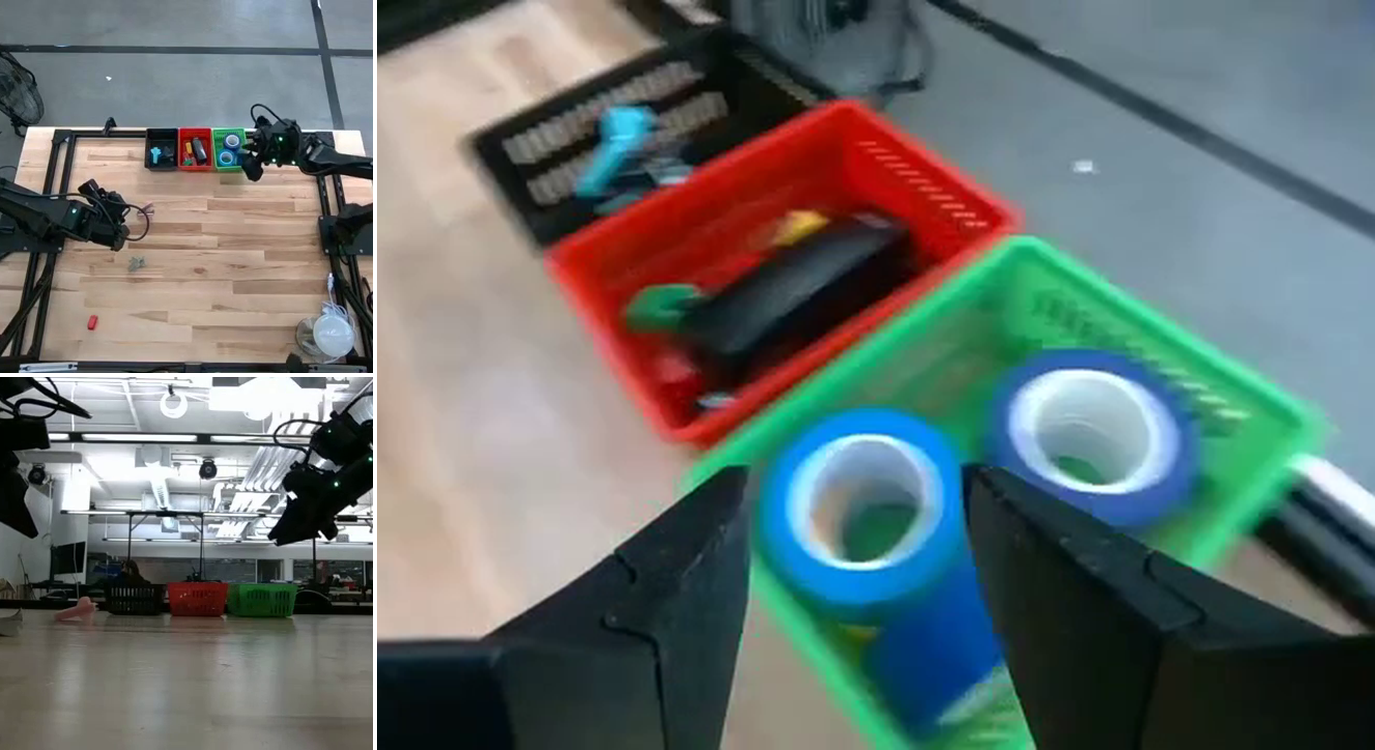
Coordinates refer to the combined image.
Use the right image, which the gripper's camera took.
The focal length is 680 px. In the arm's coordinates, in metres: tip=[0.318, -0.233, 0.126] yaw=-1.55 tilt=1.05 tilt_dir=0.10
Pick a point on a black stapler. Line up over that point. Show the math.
Black stapler: pixel (794, 292)
Going straight down, the gripper lands at: (887, 659)
Gap right in the picture ≈ -0.024 m
Gap up in the picture ≈ 0.122 m
Picture right, in the arm's axes = (cos(yaw), sin(yaw)) = (cos(-1.55), sin(-1.55)) = (0.021, -1.000)
Picture up, in the arm's axes = (-sin(yaw), cos(yaw)) = (1.000, 0.021)
Move = gap right × picture right + gap up × picture up = -0.024 × (0.021, -1.000) + 0.122 × (1.000, 0.021) = (0.121, 0.027) m
New position = tip + move = (0.318, -0.233) + (0.121, 0.027) = (0.439, -0.206) m
Length of the move = √(0.121² + 0.027²) = 0.124 m
Lined up already (within 0.02 m)? 0.124 ≥ 0.02, so no
